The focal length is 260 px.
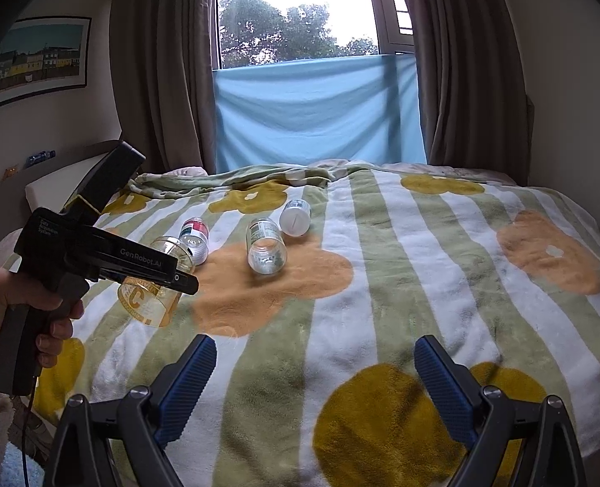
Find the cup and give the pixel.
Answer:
[150,287]

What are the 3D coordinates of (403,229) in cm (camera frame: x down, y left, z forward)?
(-3.1, -20.3, 47.8)

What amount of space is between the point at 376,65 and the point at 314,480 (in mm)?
1438

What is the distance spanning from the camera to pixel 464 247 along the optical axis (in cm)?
37.9

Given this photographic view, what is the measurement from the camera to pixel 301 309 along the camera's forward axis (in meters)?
0.308

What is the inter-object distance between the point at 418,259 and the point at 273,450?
33.5 centimetres

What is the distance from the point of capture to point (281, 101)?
44.75 inches

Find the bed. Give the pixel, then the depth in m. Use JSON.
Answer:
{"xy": [501, 275], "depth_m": 0.301}

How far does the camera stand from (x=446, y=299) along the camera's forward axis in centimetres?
27.6

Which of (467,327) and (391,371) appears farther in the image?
(467,327)

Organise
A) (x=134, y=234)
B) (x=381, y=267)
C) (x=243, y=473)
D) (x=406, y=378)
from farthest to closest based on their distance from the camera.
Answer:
1. (x=134, y=234)
2. (x=381, y=267)
3. (x=406, y=378)
4. (x=243, y=473)

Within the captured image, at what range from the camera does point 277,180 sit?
80.5cm

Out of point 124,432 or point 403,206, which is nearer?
point 124,432

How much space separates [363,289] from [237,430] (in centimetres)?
22.8

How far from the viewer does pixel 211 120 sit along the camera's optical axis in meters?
1.119

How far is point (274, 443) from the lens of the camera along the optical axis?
16.3 cm

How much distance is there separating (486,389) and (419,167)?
1010 mm

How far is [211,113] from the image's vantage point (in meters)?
1.103

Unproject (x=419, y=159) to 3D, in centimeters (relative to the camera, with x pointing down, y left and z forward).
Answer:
(-44.8, -60.8, 117.8)
